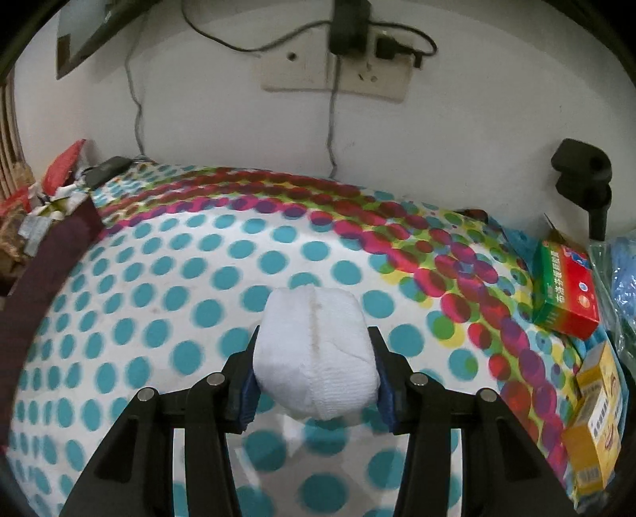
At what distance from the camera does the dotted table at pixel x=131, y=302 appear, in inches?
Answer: 6.9 in
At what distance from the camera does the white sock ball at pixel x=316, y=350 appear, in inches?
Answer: 3.4 in
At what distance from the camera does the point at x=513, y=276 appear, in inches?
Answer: 8.0 in
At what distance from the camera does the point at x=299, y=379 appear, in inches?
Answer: 3.2 in
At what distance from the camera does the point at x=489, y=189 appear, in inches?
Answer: 8.8 in
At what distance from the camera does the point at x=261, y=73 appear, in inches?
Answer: 9.3 in
